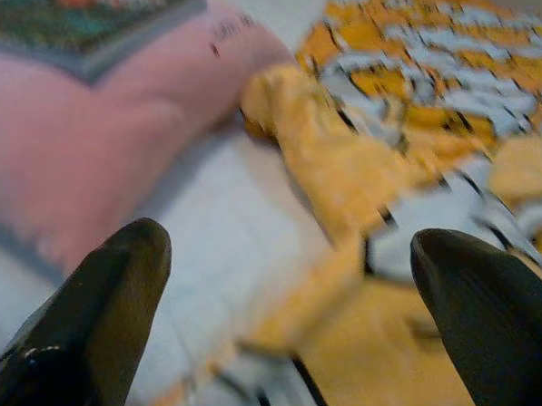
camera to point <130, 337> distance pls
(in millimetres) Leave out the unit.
73
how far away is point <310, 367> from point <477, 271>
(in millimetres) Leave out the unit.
170
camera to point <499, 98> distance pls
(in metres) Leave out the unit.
0.527
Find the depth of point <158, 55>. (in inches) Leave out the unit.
12.0
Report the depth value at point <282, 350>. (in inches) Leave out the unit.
8.6
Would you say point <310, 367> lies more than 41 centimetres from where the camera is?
No
